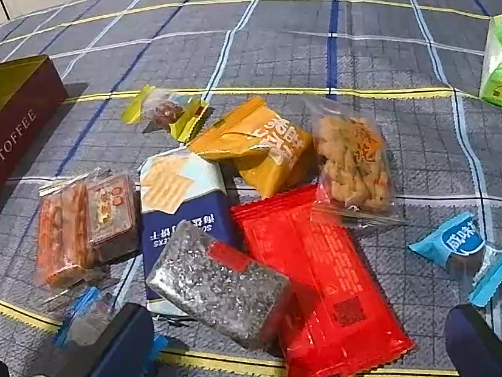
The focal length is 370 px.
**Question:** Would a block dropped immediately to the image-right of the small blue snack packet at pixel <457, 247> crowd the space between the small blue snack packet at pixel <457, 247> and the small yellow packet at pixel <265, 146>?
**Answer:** no

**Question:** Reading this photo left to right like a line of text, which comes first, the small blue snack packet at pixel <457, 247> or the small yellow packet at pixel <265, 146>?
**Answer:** the small yellow packet

